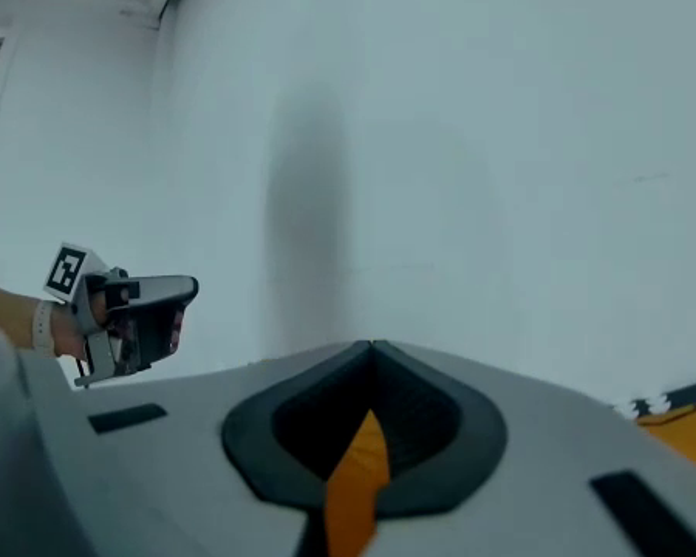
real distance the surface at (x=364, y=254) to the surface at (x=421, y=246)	11.6 centimeters
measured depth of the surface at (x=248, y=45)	45.1 centimeters
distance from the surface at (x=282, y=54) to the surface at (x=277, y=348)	82.0 centimeters
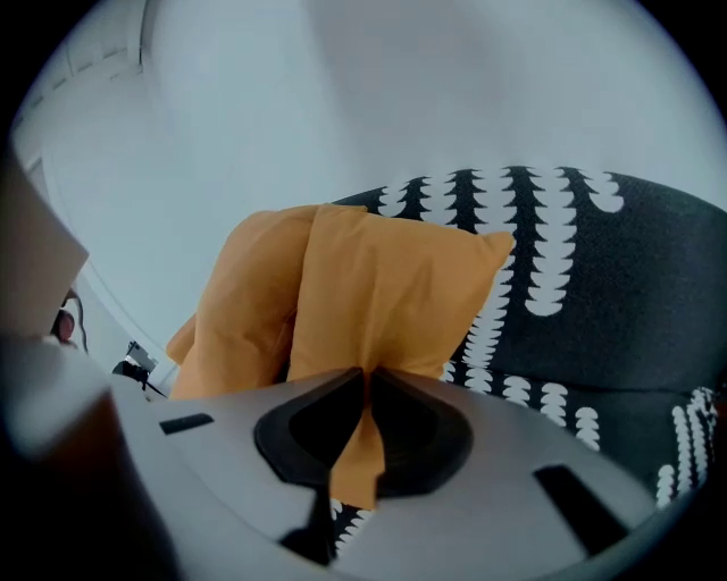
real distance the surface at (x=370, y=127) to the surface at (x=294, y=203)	29.1 centimeters
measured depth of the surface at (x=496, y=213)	15.2 centimeters
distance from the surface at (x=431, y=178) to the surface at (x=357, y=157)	13.9 centimeters
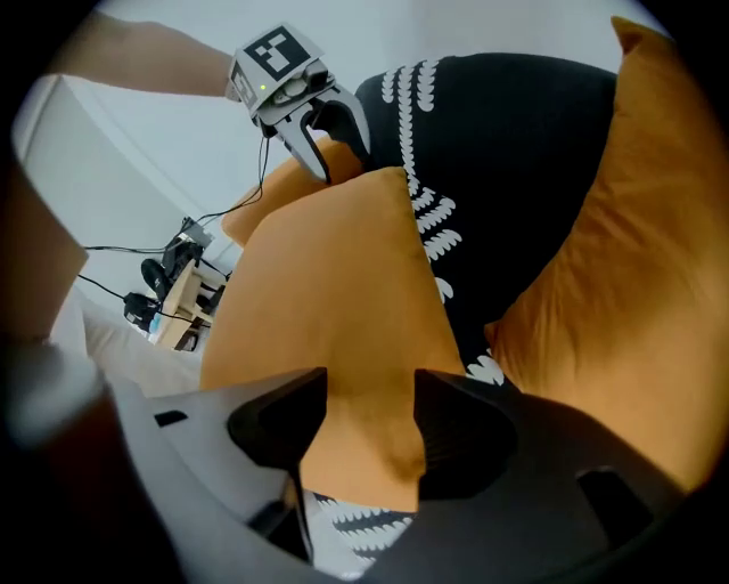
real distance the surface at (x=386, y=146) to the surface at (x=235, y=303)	52.4 centimeters
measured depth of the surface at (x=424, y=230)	34.6 centimeters
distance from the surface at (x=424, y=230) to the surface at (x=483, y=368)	27.8 centimeters
